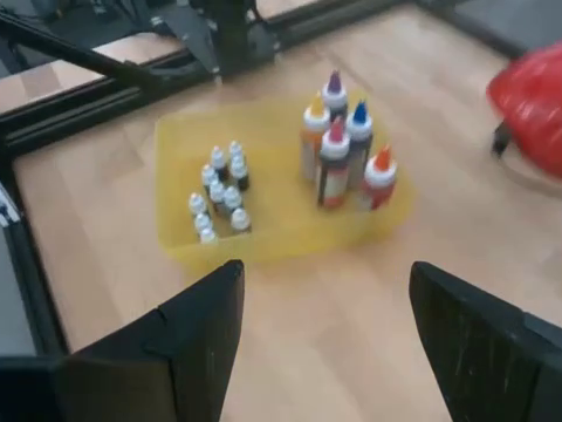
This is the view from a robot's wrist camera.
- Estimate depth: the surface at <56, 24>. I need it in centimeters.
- 187 cm
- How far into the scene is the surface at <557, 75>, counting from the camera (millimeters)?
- 267 mm
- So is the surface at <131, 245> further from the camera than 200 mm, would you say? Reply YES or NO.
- YES
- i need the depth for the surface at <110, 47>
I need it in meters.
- 0.66 m
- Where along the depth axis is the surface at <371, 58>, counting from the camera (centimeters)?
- 61 cm
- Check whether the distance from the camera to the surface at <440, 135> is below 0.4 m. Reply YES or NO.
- NO
